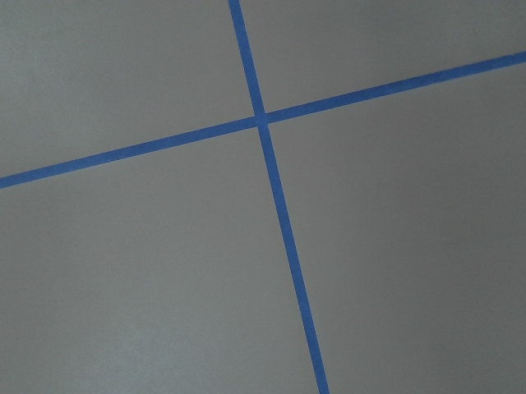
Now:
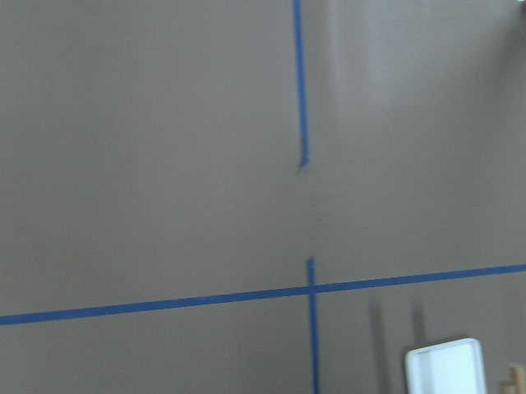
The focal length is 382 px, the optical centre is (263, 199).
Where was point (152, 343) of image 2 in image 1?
[476, 117]
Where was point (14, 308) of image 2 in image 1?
[310, 95]
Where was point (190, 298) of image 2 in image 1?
[516, 55]
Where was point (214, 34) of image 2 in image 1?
out of view
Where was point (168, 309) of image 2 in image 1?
[491, 72]
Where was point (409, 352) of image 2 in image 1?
out of view
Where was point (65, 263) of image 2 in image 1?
[357, 34]
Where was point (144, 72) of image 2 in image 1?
out of view
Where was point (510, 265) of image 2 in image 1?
out of view
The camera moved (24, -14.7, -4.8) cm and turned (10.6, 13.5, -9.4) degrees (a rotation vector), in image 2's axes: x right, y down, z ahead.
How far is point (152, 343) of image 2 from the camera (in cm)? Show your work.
Same point in image 1: (476, 117)
Lens distortion: small
Without the rotation = (476, 117) rotated by (-10.6, -13.5, 9.4) degrees = (372, 218)
Parallax in x = 372 - 152 = 220 px
Pixels from centre = 372 - 263 = 109 px
Depth = (focal length * move right - pixels from centre * move ahead) / parallax = (382 * 24 - 109 * (-4.8)) / 220 = (9168 - (-523.2)) / 220 = 9691.2 / 220 = 44.1 cm
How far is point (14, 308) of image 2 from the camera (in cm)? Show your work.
Same point in image 1: (310, 95)
Lens distortion: small
Without the rotation = (310, 95) rotated by (-10.6, -13.5, 9.4) degrees = (230, 170)
Parallax in x = 230 - 14 = 216 px
Pixels from centre = 230 - 263 = -33 px
Depth = (focal length * move right - pixels from centre * move ahead) / parallax = (382 * 24 - (-33) * (-4.8)) / 216 = (9168 - 158.4) / 216 = 9009.6 / 216 = 41.7 cm
